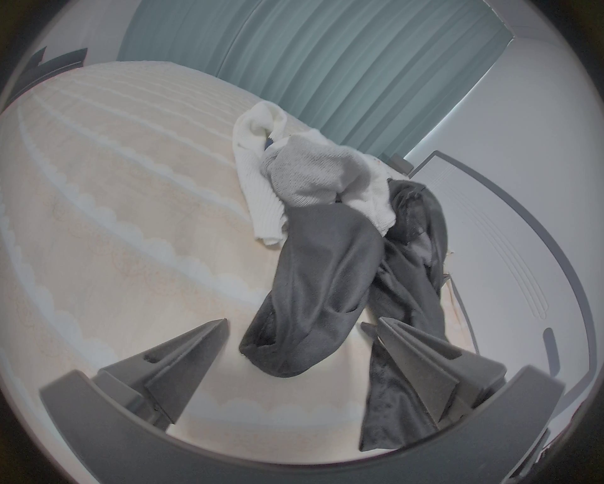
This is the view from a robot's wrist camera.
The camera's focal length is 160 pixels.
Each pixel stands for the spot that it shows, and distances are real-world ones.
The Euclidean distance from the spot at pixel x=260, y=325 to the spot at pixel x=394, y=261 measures 16 centimetres.
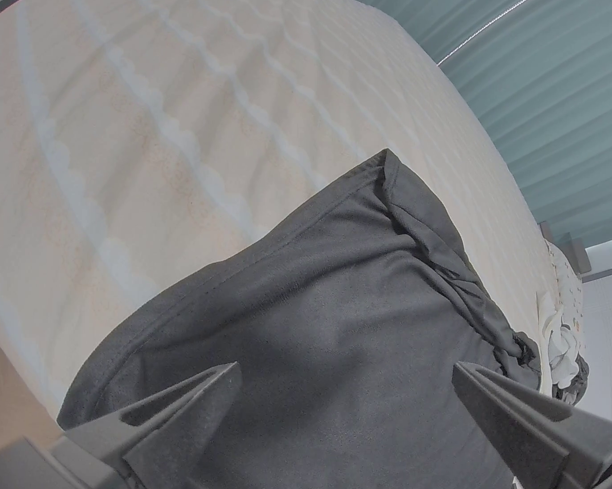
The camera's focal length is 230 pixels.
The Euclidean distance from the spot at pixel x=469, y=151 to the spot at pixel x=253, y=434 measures 70 centimetres.
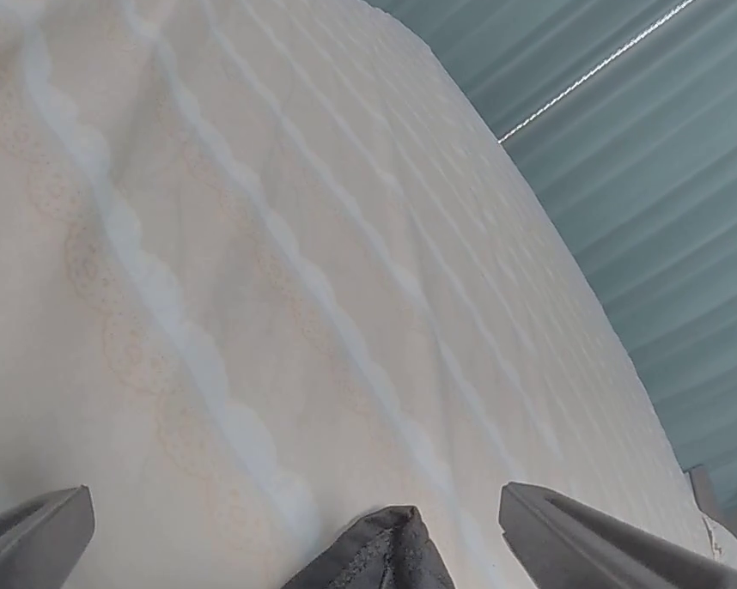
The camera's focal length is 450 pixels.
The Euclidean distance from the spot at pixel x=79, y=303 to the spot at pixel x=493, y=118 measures 139 centimetres.
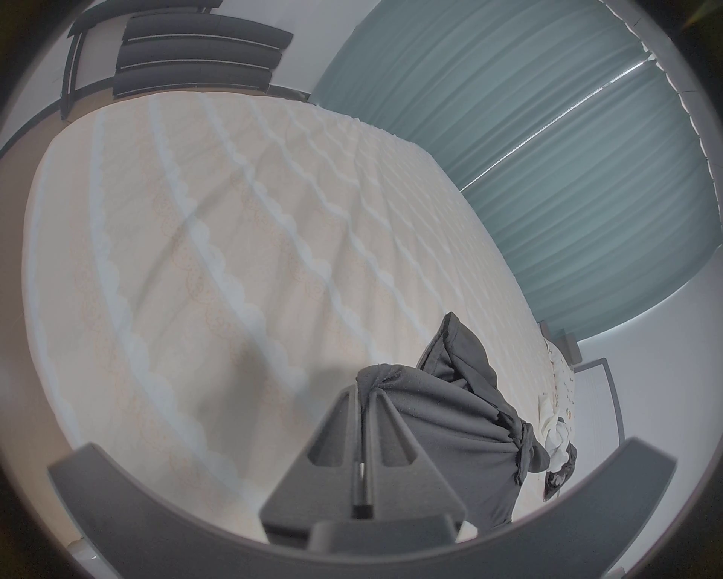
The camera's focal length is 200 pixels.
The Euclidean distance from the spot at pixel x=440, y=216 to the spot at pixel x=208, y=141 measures 51 centimetres.
